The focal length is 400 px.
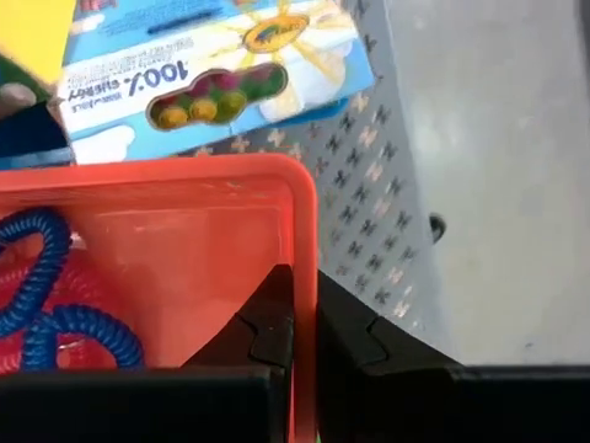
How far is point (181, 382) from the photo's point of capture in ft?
0.111

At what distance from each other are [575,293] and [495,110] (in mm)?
663

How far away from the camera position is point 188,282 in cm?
16.2

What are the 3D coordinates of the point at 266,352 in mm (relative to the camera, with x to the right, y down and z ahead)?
(-5, 20, 63)

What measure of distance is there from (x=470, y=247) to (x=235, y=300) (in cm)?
127.9

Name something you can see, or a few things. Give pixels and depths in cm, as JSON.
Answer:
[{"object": "orange tray", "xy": [119, 234], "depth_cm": 16.1}, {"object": "coil", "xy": [20, 302], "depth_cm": 14.6}]

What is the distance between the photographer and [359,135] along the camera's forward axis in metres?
0.197

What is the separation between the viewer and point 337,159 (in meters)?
0.196

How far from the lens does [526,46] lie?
131.0cm

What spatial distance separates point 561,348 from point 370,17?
155.4 cm

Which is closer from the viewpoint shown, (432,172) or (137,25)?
(137,25)

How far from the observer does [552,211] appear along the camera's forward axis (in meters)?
1.361

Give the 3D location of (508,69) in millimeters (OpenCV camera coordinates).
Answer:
(663, -475, 1302)

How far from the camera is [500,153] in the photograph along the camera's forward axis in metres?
1.312

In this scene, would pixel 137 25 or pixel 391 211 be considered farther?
pixel 391 211

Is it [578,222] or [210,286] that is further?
[578,222]

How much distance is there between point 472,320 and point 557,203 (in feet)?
1.545

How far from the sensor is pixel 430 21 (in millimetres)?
1241
